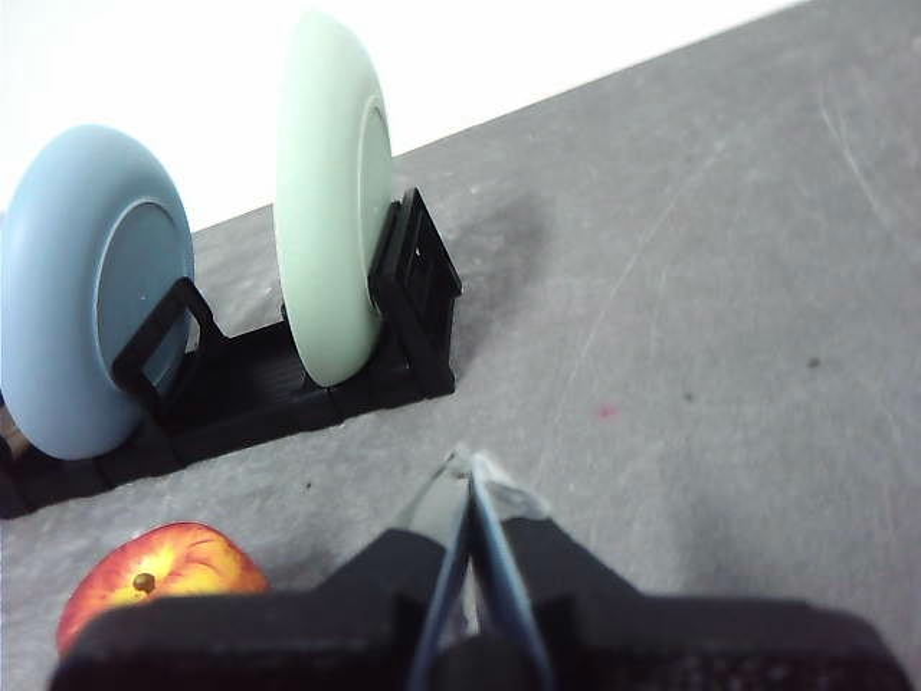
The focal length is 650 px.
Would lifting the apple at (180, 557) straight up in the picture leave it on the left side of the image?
yes
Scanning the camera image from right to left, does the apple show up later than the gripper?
yes
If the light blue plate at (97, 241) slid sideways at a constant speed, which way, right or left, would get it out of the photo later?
right
